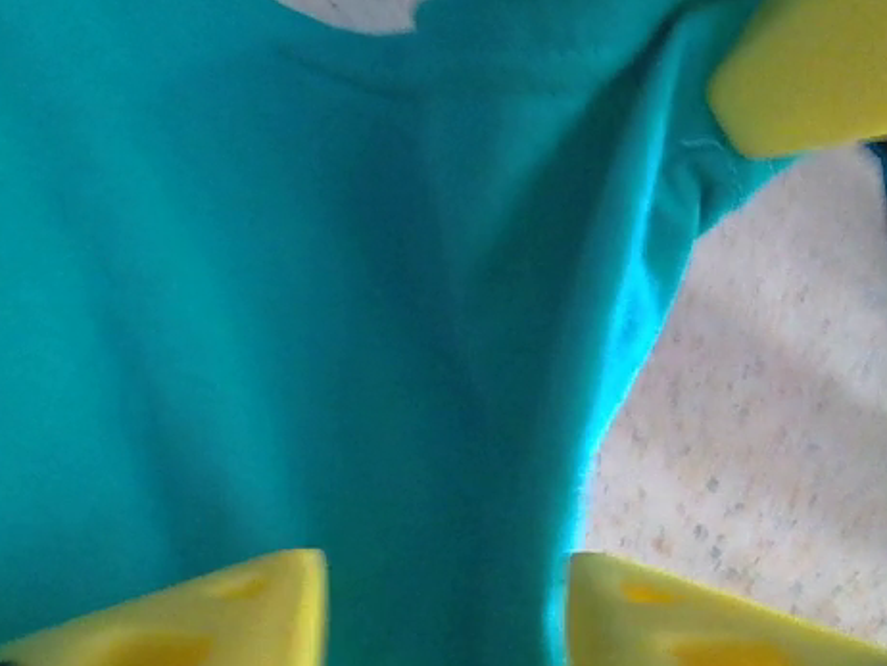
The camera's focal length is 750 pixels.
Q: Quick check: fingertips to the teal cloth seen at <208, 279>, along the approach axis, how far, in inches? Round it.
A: 3 inches
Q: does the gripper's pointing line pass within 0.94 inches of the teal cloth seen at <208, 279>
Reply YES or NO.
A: NO
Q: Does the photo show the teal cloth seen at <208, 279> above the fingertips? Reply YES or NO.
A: YES
